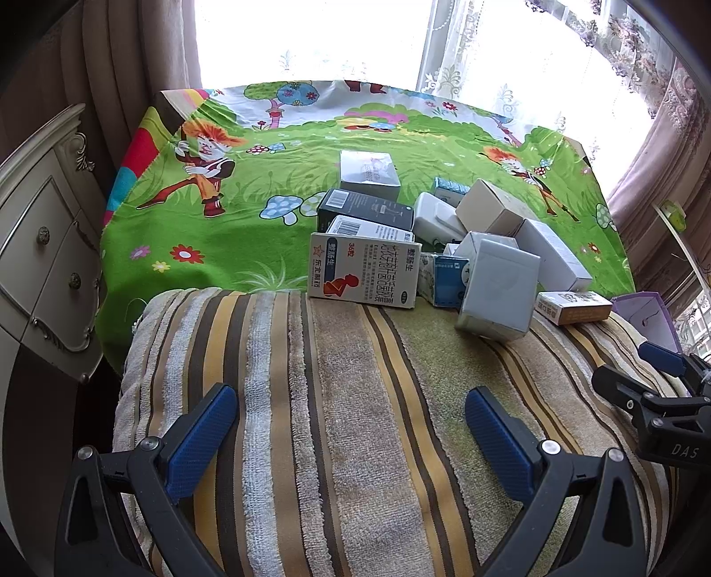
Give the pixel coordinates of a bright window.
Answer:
(310, 40)

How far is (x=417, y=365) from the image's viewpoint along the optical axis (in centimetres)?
12.5

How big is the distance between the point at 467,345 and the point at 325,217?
0.161m

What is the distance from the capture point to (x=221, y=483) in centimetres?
7.5

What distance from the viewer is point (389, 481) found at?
82 mm

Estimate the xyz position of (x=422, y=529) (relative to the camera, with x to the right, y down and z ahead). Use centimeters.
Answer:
(2.4, 7.4, 6.7)

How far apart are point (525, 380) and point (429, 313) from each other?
72mm

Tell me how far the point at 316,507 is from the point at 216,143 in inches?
19.71

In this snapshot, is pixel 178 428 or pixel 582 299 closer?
pixel 178 428

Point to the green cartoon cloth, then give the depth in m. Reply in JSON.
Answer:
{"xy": [213, 239], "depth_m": 0.248}

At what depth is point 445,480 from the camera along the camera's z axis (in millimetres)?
81

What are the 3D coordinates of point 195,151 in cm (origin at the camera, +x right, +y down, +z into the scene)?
(-24.2, -24.3, 32.6)

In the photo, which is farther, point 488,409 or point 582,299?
point 582,299

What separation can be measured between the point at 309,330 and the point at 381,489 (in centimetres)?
8.4

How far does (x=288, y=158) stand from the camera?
0.356 metres

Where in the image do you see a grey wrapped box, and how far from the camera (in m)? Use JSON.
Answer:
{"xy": [497, 294], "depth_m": 0.112}

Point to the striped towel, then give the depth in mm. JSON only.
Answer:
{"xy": [355, 399], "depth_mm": 107}

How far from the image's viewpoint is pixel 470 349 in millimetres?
136

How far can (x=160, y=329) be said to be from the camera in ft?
0.432

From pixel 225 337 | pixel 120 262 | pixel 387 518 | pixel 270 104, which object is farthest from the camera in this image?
pixel 270 104

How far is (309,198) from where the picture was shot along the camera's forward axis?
0.295 meters
